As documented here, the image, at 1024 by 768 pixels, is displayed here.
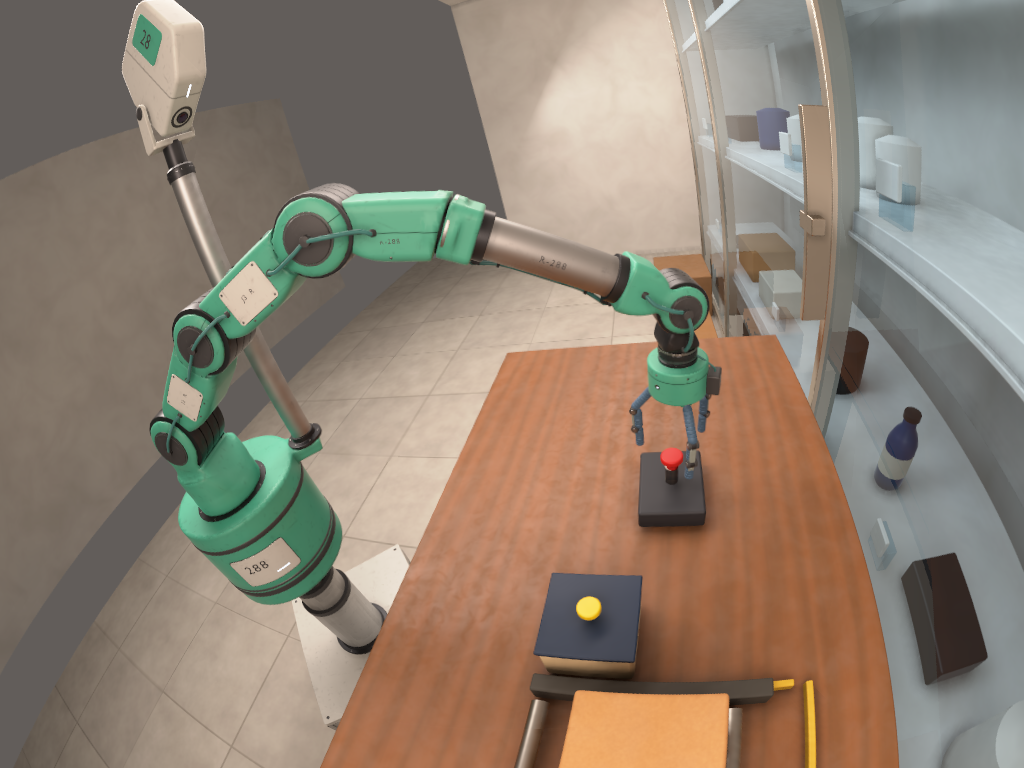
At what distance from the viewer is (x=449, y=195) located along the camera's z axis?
511mm

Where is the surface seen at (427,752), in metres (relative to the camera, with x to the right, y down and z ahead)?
(-0.131, 0.573, 0.506)

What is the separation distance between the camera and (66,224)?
7.157ft

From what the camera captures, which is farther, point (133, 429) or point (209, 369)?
point (133, 429)

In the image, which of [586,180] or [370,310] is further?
[370,310]

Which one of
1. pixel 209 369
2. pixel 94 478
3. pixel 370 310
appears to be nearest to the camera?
pixel 209 369

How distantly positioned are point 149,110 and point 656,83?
162.22 inches

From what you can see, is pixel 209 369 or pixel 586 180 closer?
pixel 209 369

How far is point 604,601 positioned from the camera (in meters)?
0.588

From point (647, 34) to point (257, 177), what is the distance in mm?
4631

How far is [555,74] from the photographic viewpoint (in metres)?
3.441

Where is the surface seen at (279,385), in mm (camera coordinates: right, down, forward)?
(-496, 3, 848)

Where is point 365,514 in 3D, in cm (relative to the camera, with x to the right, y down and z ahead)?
(-75.8, 67.6, 212.1)

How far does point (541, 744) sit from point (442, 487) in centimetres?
172.7

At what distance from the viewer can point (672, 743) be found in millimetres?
334

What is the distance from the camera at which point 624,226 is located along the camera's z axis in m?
4.198

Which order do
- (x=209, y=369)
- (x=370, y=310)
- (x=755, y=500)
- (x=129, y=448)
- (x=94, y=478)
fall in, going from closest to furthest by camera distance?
(x=209, y=369) < (x=755, y=500) < (x=94, y=478) < (x=129, y=448) < (x=370, y=310)

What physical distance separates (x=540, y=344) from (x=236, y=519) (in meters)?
2.619

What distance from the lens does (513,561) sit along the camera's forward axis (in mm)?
801

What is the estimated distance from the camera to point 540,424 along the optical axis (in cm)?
113.4

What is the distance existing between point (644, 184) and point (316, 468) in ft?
12.479

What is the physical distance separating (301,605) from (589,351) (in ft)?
4.454

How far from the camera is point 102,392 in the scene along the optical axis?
265.2 cm
